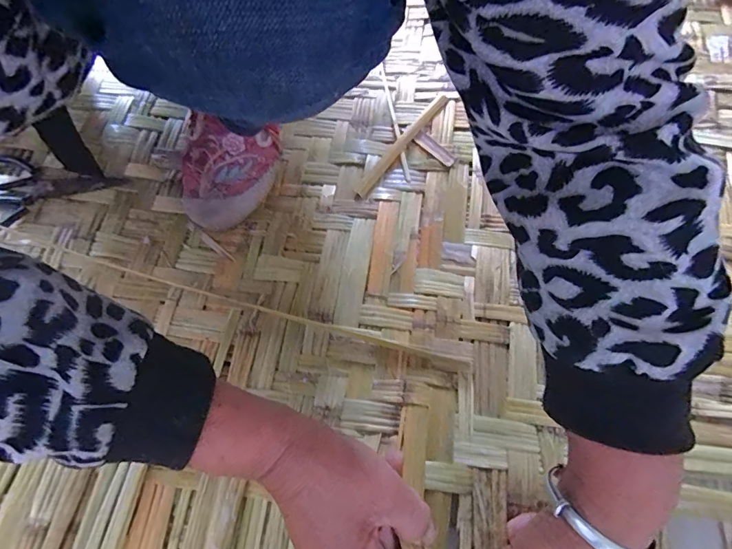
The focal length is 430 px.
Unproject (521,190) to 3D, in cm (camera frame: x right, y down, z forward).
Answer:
(8.6, -4.7, 24.1)

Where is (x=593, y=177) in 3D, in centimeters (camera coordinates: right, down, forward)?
(11.2, -4.8, 21.4)

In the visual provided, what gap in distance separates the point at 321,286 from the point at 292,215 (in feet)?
0.301

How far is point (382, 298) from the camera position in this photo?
398mm

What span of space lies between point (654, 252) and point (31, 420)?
301mm

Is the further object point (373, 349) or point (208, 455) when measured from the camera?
point (373, 349)

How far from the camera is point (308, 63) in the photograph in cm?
14.4

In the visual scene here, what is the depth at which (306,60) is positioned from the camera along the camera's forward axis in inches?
5.64

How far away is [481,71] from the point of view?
21.0 centimetres

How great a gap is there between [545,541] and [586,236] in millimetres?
166

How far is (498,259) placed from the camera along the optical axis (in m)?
0.409

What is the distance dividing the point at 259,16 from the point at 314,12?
17mm

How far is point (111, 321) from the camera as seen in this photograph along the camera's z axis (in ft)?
0.782

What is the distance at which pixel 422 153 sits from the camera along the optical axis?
1.537 ft

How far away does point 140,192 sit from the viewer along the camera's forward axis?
474 millimetres

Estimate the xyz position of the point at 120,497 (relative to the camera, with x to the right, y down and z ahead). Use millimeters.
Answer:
(-195, 177, 346)

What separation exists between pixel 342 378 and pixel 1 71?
0.950 ft

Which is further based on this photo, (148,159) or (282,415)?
(148,159)

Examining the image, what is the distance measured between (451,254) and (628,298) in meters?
0.214

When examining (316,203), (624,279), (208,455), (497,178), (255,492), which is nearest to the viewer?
(624,279)

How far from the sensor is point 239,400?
0.248m

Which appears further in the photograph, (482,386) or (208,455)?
(482,386)

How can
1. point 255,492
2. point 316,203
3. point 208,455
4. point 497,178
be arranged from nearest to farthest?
point 208,455, point 497,178, point 255,492, point 316,203
